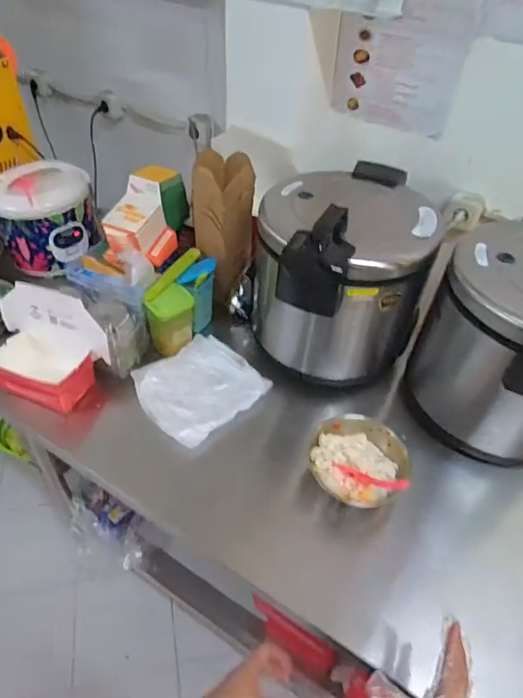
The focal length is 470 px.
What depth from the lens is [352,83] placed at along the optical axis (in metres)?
1.179

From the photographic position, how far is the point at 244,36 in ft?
3.622

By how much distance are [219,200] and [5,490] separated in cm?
129.9

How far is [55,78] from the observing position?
1.869 meters

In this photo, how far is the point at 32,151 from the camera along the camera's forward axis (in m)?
1.337

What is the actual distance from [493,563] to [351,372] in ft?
2.099

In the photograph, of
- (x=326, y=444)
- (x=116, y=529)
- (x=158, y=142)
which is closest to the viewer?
(x=326, y=444)

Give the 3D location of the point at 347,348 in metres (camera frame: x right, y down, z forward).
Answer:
(0.194, 0.001, 1.086)

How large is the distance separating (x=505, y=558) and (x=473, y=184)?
94.0cm

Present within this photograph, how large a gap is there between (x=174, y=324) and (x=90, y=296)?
0.227 meters

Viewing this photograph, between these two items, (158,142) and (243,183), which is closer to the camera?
(243,183)

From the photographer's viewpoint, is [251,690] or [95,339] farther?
[95,339]

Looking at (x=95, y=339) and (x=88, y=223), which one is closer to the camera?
(x=95, y=339)

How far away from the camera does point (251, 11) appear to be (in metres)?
1.066

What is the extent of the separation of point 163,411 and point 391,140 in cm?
87.8

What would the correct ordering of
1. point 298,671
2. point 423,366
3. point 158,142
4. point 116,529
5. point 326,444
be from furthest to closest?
point 158,142, point 116,529, point 298,671, point 423,366, point 326,444

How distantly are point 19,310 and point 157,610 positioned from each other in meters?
1.009

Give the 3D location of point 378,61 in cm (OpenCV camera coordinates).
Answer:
(26.8, -66.1, 113.4)

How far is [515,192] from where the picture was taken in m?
1.137

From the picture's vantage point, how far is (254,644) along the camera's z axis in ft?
3.938

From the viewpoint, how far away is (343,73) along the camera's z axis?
3.844 ft

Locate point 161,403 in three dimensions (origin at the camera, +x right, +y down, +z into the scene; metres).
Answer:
(-0.220, 0.120, 1.018)

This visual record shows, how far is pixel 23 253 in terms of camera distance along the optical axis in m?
1.209
